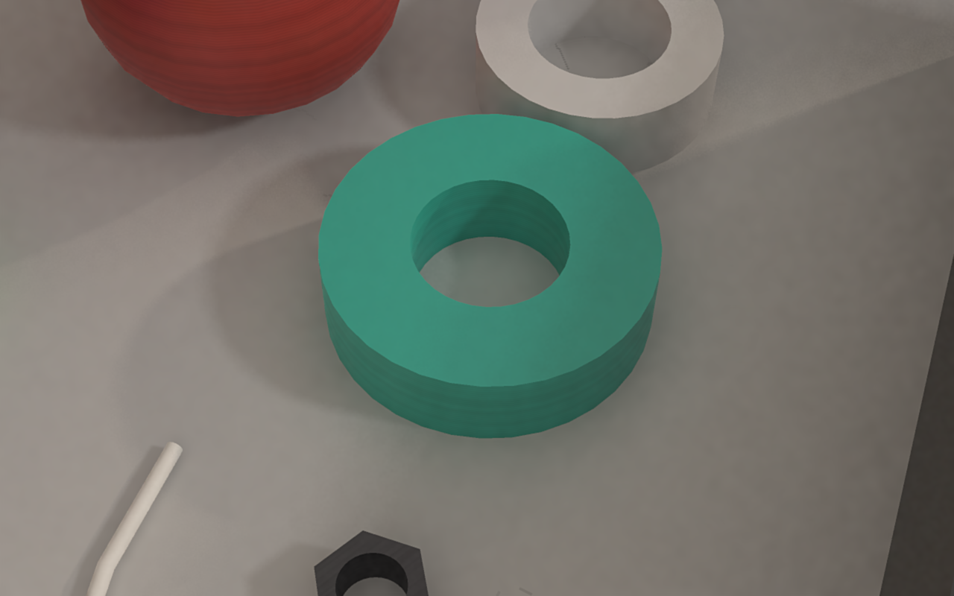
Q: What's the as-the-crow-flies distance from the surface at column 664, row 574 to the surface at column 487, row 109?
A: About 11.6 cm, straight-line.
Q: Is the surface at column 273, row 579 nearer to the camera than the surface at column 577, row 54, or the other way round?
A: That would be the surface at column 273, row 579.
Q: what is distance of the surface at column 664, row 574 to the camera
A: Maybe 28.7 cm.
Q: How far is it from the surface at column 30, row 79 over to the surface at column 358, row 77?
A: It's about 7.6 cm.
